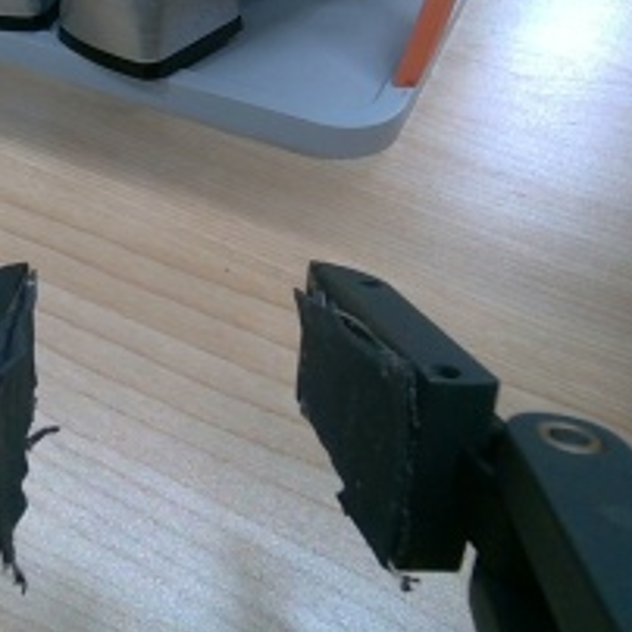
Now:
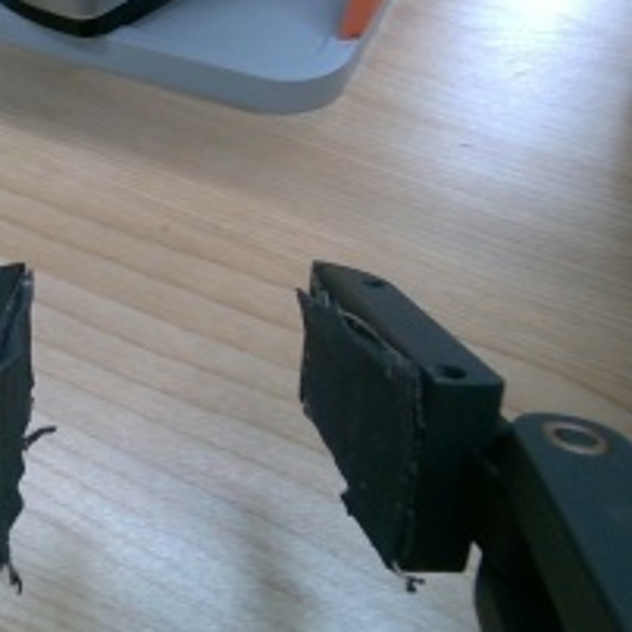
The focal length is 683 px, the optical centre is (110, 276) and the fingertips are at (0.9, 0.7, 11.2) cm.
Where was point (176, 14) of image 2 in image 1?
[234, 57]
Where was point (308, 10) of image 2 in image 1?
[363, 57]
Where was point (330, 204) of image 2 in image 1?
[388, 251]
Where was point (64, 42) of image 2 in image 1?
[126, 83]
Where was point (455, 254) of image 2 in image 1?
[512, 304]
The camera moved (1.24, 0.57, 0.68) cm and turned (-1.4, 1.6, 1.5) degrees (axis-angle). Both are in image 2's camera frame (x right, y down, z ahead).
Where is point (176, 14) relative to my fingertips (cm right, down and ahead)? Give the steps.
In image 1: (234, 57)
Lens distortion: small
Corrected for the turn = (234, 57) rotated by (1.4, -1.6, -1.5) degrees = (209, 37)
Parallax in x = 209 - 176 = 33 px
Pixels from centre = 209 - 110 = 99 px
Depth = (focal length · move right - pixels from centre · move ahead) / parallax = (683 · 1.24 - 99 · 0.68) / 33 = (846.92 - 67.32) / 33 = 779.6 / 33 = 23.6 cm
Right of the camera = (x - centre x) · depth / focal length = (176 - 110) · 23.6 / 683 = 2.3 cm
Down from the camera = (y - centre y) · depth / focal length = (14 - 276) · 23.6 / 683 = -9.1 cm
From the fingertips = (right, down, depth) - fingertips = (2.3, -9.1, 23.6) - (0.9, 0.7, 11.2) = (1.4, -9.8, 12.4) cm
If I closed now, would that point be between the fingertips? no
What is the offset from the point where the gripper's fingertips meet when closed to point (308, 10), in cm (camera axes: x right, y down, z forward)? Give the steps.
In image 1: (363, 57)
Lens distortion: small
Corrected for the turn = (363, 57) rotated by (1.4, -1.6, -1.5) degrees = (338, 34)
Parallax in x = 338 - 308 = 30 px
Pixels from centre = 338 - 110 = 228 px
Depth = (focal length · move right - pixels from centre · move ahead) / parallax = (683 · 1.24 - 228 · 0.68) / 30 = (846.92 - 155.04) / 30 = 691.88 / 30 = 23.1 cm
Right of the camera = (x - centre x) · depth / focal length = (308 - 110) · 23.1 / 683 = 6.7 cm
Down from the camera = (y - centre y) · depth / focal length = (10 - 276) · 23.1 / 683 = -9.0 cm
From the fingertips = (right, down, depth) - fingertips = (6.7, -9.0, 23.1) - (0.9, 0.7, 11.2) = (5.8, -9.7, 11.9) cm
If I closed now, would that point be between the fingertips? no
